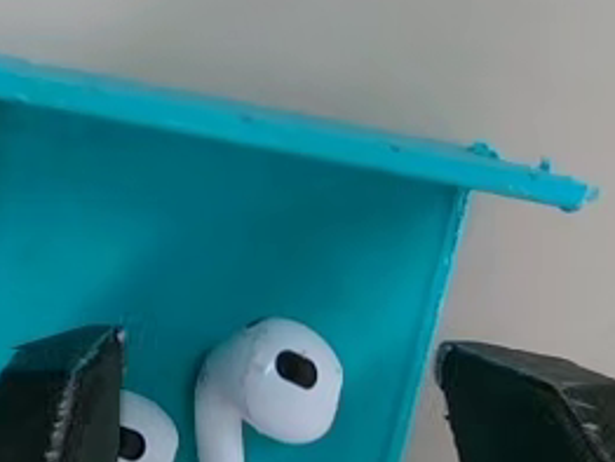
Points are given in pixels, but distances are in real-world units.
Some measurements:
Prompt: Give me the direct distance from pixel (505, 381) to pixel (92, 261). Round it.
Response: It's about 5 cm.

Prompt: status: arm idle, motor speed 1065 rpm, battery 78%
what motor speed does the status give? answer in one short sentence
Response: the motor speed is 1065 rpm.

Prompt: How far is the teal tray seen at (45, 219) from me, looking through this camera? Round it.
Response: Its depth is about 11 cm.

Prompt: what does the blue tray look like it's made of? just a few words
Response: it looks like plastic

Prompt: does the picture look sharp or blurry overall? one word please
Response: blurry

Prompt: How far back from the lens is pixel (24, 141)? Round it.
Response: About 11 cm.

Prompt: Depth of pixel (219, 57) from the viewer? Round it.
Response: The camera is 11 cm from pixel (219, 57).

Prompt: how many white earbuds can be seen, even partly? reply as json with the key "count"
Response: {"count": 2}

